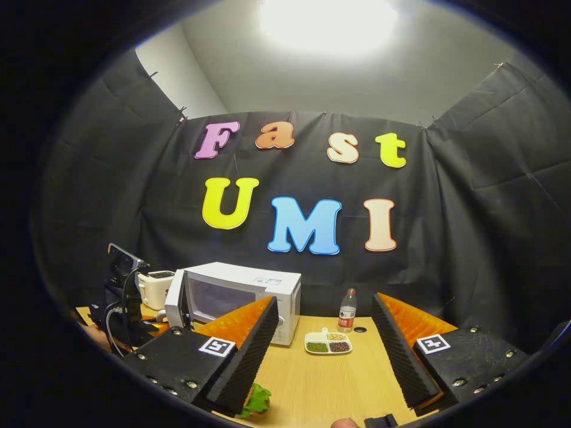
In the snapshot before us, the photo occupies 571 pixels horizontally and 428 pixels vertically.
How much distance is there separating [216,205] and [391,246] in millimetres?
948

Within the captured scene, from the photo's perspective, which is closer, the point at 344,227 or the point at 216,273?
the point at 216,273

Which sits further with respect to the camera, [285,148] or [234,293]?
[285,148]

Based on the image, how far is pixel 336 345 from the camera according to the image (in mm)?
472

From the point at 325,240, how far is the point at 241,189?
533mm

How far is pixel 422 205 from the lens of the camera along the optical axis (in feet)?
2.741

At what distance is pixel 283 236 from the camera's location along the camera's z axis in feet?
3.033

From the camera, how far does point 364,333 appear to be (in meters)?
0.553

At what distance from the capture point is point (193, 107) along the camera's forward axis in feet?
6.110

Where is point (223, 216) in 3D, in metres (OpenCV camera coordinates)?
(-0.331, 0.011, 0.981)

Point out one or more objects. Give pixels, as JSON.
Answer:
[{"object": "microwave", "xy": [249, 294]}]

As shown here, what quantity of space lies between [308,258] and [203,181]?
76.8 cm

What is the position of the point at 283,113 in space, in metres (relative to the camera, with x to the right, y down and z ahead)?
(-0.046, -0.755, 1.114)

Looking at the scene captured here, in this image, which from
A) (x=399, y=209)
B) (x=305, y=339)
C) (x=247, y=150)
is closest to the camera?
(x=305, y=339)

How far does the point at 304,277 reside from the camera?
2.849ft

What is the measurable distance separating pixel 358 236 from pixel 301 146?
25.59 inches

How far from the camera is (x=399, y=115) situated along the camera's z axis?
1.946m

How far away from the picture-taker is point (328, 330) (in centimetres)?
61.4
